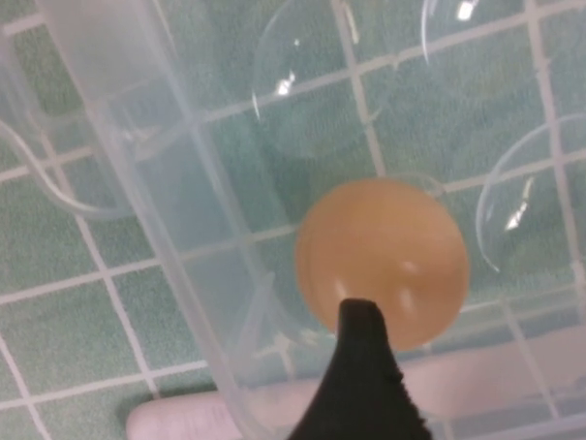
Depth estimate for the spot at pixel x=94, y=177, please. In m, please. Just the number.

0.193

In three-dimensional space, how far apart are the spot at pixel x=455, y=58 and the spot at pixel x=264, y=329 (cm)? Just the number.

10.4

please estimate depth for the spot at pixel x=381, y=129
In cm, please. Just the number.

16.7

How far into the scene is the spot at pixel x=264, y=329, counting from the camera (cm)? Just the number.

20.0

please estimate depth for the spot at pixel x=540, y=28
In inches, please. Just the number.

6.1

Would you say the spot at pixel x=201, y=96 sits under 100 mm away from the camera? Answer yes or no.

no

